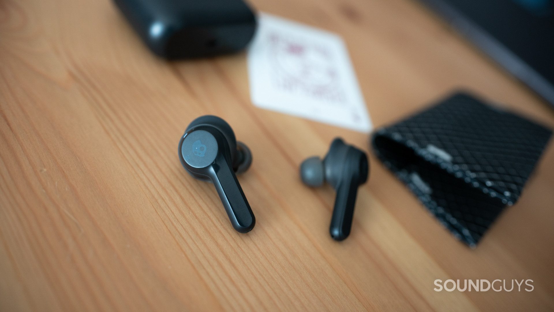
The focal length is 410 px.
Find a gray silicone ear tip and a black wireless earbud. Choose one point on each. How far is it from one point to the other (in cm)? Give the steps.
Gray silicone ear tip: pixel (243, 157), depth ~ 15.3 cm
Black wireless earbud: pixel (219, 164), depth ~ 13.5 cm
Gap in the image plane ~ 0.7 cm
Depth gap = 15.3 - 13.5 = 1.8 cm
Distance = sqrt(gap in the image plane**2 + depth gap**2) = sqrt(0.7**2 + 1.8**2) = 1.9 cm
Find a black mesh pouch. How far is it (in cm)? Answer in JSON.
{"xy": [463, 161], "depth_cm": 16.9}
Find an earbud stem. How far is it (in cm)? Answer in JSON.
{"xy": [232, 195], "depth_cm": 13.4}
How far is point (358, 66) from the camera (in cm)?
23.0
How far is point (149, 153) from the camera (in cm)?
14.8
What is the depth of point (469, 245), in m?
0.170
